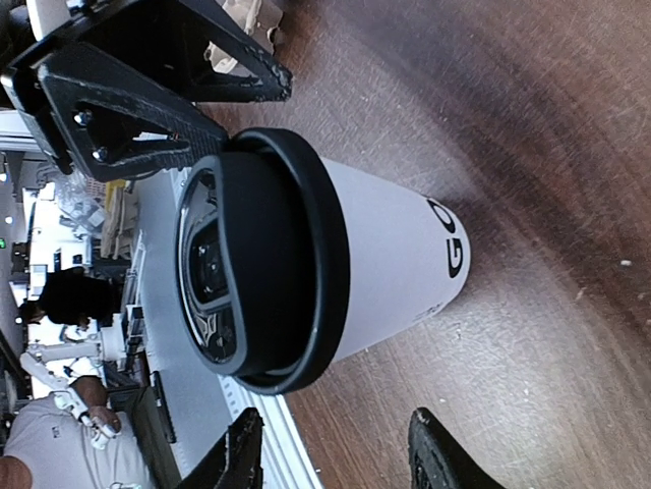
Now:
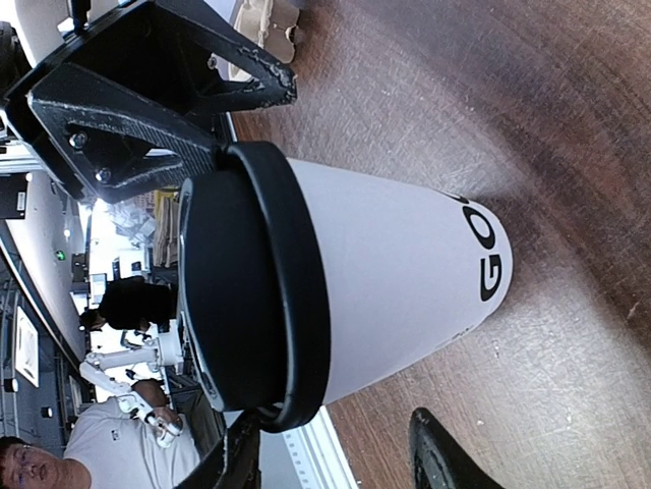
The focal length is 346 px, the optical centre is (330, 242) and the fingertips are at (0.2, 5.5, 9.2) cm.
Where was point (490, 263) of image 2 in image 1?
[454, 244]
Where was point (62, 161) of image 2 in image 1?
[59, 136]
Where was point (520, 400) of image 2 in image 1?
[480, 377]
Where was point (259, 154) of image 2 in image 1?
[285, 140]
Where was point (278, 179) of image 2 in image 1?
[308, 160]
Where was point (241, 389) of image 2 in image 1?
[264, 346]
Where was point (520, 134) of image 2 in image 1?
[486, 144]
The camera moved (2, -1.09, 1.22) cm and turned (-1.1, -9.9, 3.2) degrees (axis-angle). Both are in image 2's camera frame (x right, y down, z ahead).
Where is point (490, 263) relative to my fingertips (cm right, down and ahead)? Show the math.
Same point in image 1: (454, 244)
Lens distortion: too large to triangulate
Estimated depth: about 12.0 cm
Right of the camera: about 6.0 cm
Down from the camera: about 0.8 cm
From the fingertips = (right, down, depth) - fingertips = (6.0, 0.8, 12.0) - (0.2, 5.5, 9.2) = (5.8, -4.7, 2.8) cm
Between the fingers? no
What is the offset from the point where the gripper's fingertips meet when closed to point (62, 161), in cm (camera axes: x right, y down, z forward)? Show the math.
Same point in image 1: (59, 136)
Lens distortion: noticeable, but triangulation still works here
With the camera's turn undone = (59, 136) rotated by (1.1, 9.9, -3.2) degrees = (139, 153)
Shift in x = 139 - 62 = 77 px
Pixels from centre = 139 - 330 = -191 px
Depth = (focal length * move right - pixels from centre * move ahead) / shift = (346 * 2 - (-191) * 1.22) / 77 = (692 - (-233.02)) / 77 = 925.02 / 77 = 12.0 cm
Right of the camera: about -12.1 cm
Down from the camera: about -3.6 cm
From the fingertips = (right, down, depth) - fingertips = (-12.1, -3.6, 12.0) - (0.2, 5.5, 9.2) = (-12.3, -9.1, 2.8) cm
Between the fingers? no
